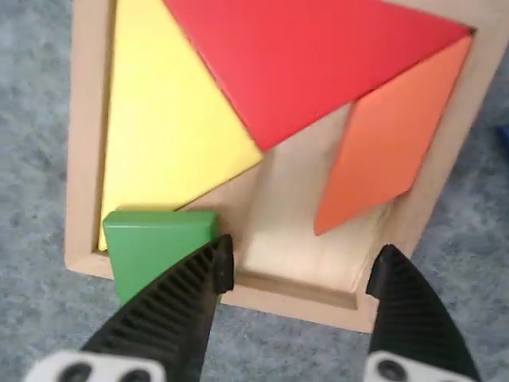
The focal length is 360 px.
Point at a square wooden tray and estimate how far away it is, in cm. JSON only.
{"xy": [86, 159], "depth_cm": 11.6}
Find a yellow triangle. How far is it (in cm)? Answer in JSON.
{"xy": [171, 135], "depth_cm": 11.5}
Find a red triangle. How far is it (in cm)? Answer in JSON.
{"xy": [302, 56], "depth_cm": 10.4}
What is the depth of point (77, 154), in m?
0.12
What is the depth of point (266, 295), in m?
0.14
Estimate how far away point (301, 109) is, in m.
0.11
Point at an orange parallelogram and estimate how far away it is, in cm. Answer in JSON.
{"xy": [390, 135], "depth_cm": 11.2}
